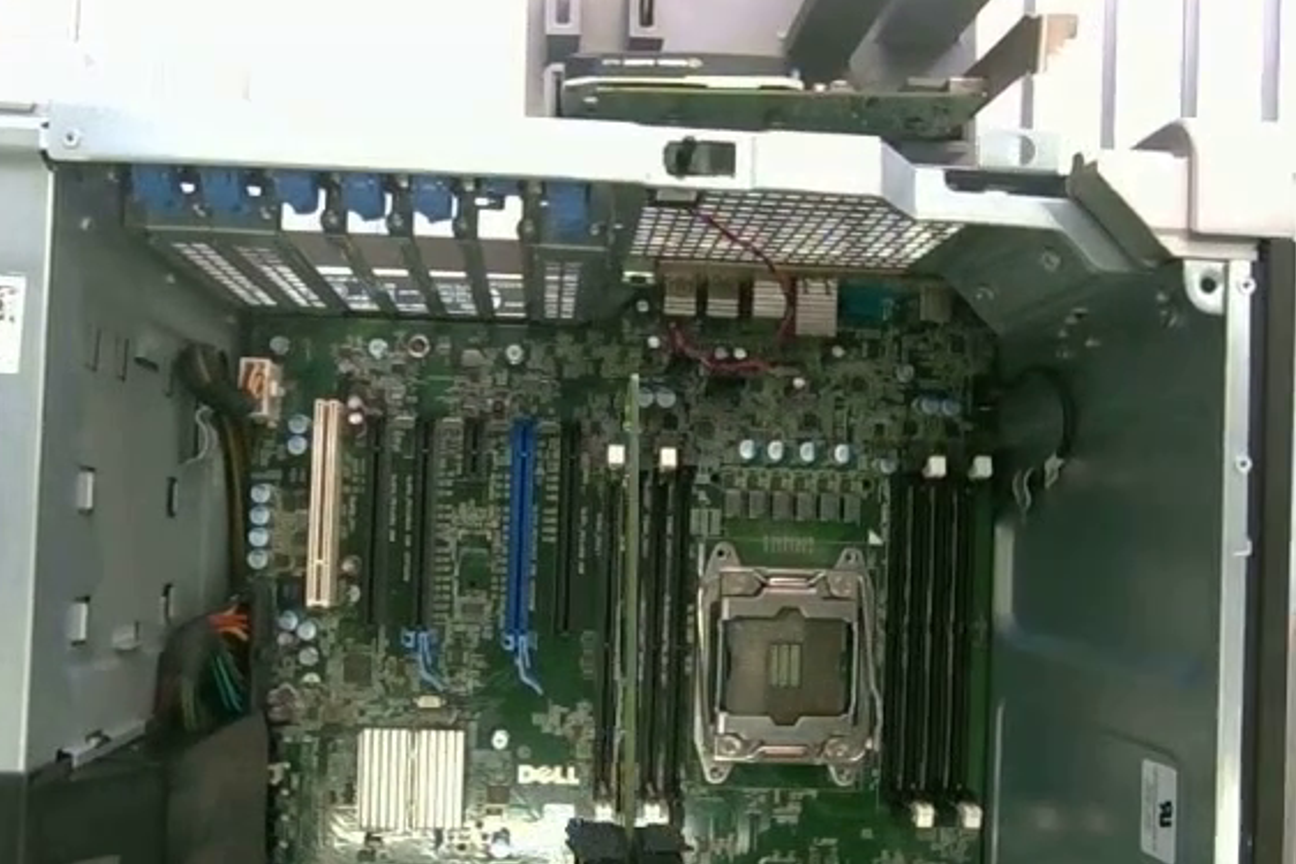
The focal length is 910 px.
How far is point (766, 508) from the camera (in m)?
0.39
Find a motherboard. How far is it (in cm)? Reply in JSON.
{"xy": [642, 563], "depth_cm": 38.8}
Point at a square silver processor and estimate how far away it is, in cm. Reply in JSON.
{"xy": [785, 637], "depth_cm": 38.9}
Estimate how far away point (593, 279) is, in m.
0.32
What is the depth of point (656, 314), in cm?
39.1
